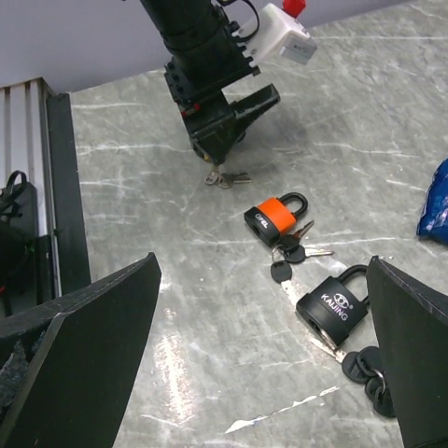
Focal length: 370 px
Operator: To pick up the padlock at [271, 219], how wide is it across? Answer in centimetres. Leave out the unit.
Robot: 4.3
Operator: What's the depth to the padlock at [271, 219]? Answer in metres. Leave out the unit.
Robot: 0.406
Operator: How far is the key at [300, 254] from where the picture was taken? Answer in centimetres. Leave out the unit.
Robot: 40.6
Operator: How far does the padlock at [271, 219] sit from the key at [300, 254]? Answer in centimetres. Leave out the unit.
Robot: 5.0
